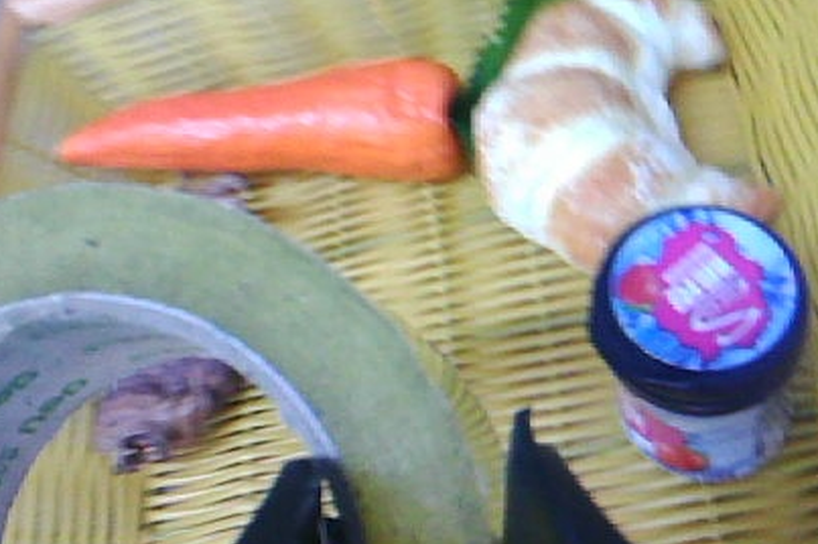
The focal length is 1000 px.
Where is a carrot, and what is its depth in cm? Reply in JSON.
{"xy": [270, 124], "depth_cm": 32.7}
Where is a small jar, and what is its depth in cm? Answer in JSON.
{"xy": [699, 325], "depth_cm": 21.8}
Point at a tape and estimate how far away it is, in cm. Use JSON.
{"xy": [149, 281], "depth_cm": 10.5}
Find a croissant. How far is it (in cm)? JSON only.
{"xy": [593, 130], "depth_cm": 27.4}
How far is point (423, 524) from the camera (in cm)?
9.6
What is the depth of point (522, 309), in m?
0.32
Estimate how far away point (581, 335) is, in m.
0.31
